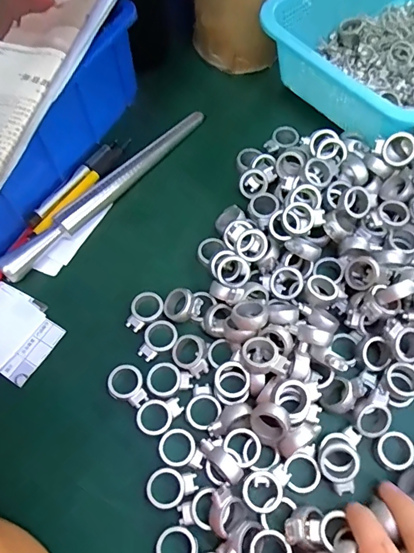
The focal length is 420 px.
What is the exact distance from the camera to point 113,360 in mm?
321

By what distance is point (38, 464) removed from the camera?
28.5 centimetres

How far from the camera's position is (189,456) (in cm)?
28.4

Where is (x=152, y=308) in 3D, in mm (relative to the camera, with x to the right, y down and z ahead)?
(-44, 27, 343)

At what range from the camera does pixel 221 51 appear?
1.511ft

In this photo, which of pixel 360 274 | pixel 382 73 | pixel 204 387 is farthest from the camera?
pixel 382 73

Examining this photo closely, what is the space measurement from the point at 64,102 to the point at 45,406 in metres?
0.235

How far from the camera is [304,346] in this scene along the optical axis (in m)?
0.301

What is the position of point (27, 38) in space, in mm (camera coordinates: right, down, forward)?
(-135, -176, 343)

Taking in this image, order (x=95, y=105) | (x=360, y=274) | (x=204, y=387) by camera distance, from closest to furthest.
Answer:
(x=204, y=387) → (x=360, y=274) → (x=95, y=105)

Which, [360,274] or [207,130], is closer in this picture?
[360,274]

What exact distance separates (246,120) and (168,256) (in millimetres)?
172

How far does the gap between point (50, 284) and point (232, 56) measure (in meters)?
0.293

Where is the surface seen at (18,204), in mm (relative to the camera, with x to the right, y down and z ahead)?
(-159, -59, 368)

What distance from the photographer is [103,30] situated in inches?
14.48

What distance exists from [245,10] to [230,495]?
0.420 m

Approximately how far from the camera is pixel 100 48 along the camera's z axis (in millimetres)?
372

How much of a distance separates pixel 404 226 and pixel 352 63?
19.8 centimetres

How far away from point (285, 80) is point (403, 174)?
161 mm

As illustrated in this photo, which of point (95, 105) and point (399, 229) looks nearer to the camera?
point (399, 229)

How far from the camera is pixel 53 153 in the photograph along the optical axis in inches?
14.65

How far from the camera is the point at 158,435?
0.959 ft
